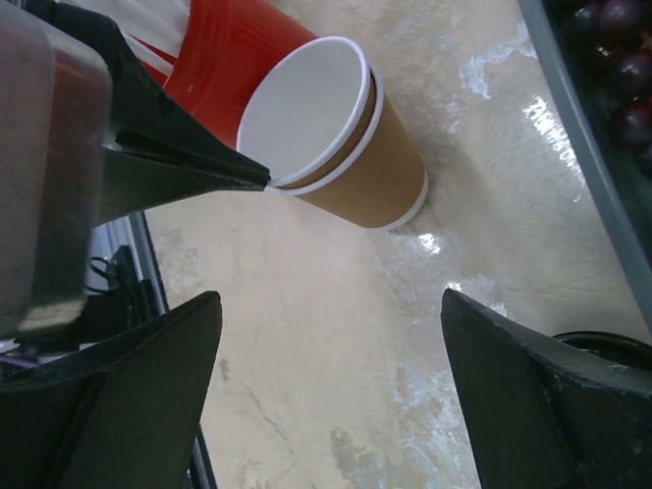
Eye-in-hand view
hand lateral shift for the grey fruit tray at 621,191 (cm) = 11.8 to the right
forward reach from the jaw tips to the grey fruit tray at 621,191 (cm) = 4.0
